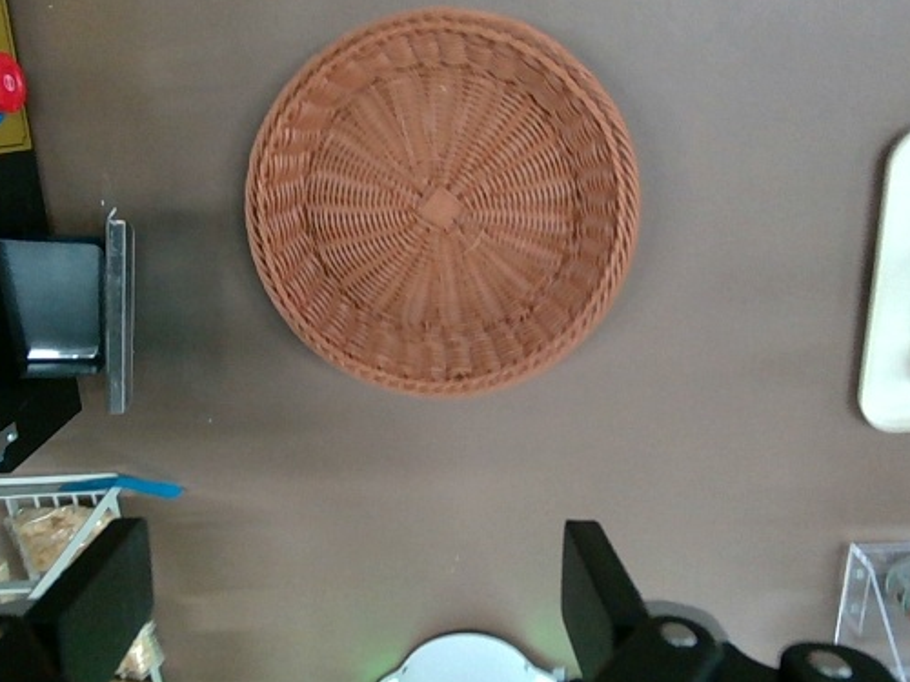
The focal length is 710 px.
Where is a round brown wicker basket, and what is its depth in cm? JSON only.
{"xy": [443, 188], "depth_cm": 55.7}
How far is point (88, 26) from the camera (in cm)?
54.4
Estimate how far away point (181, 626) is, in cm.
74.2
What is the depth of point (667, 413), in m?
0.634
